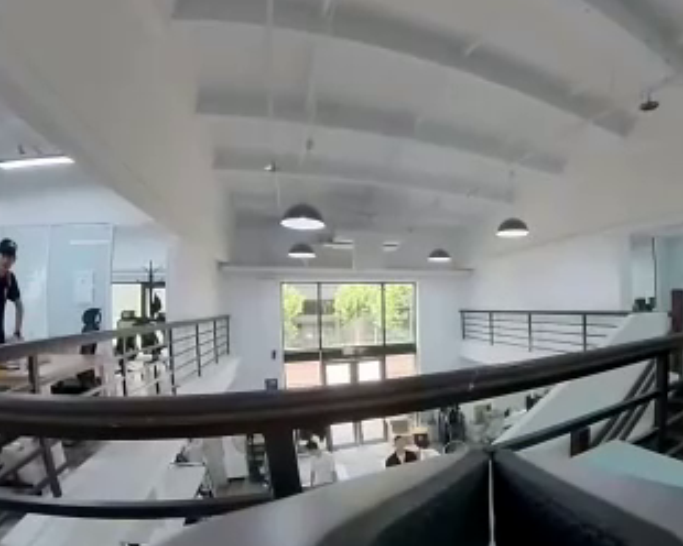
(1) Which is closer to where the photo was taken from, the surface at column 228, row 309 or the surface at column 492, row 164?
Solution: The surface at column 492, row 164.
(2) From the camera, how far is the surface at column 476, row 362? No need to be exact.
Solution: 6.1 m.
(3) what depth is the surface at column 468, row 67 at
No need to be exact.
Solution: 3.1 m.
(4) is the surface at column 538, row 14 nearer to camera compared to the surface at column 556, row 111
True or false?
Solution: True.
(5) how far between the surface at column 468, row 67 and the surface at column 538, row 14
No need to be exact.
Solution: 0.9 m.
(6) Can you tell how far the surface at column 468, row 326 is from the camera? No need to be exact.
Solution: 6.4 m.
